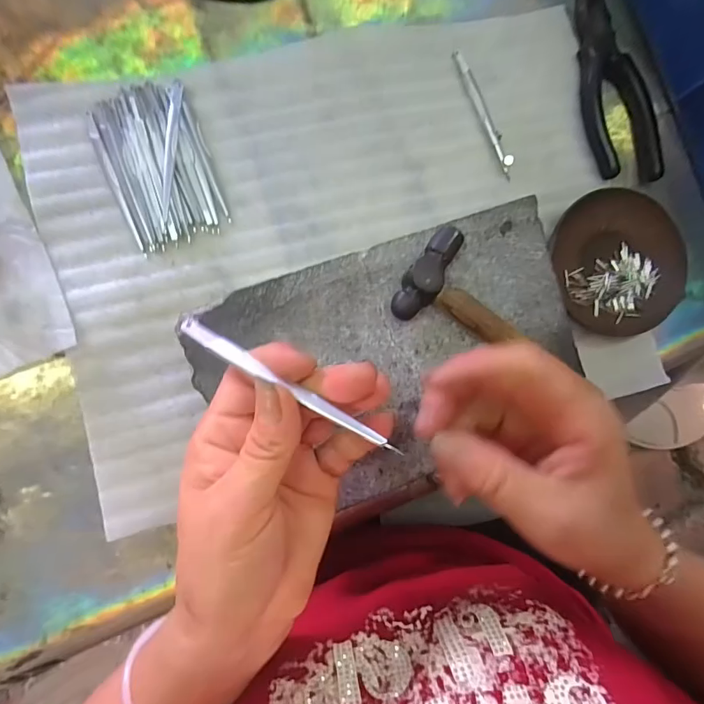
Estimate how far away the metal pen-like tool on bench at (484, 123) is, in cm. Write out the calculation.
Opposite edges: (453, 51), (509, 168)
Physical span ≈ 10.3 cm
Span in pixels = √((509 - 453)² + (168 - 51)²) = 130 px
Focal length ≈ 440 px
Distance from the camera = focal length · physical span / span in pixels = 440 · 10.3 / 130 = 34.9 cm
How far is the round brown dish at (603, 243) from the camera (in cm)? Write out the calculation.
Opposite edges: (618, 187), (618, 338)
Physical span ≈ 12.2 cm
Span in pixels = 338 - 187 = 151 px
Distance from the camera = focal length · physical span / span in pixels = 440 · 12.2 / 151 = 35.5 cm
